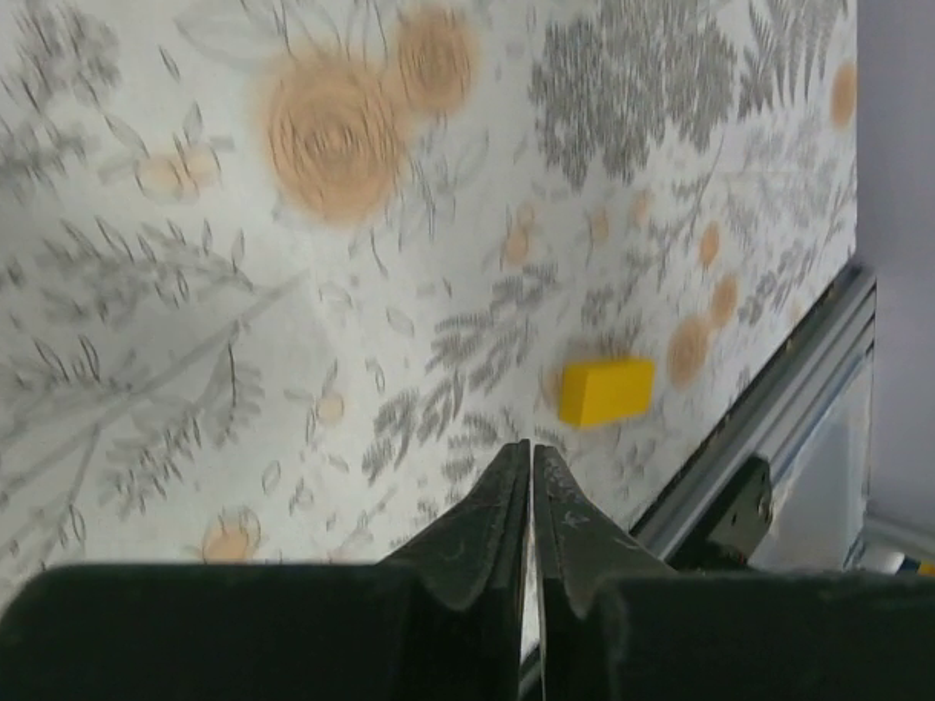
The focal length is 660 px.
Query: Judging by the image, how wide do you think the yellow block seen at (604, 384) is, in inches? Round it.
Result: 1
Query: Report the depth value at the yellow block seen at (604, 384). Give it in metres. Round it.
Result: 0.28
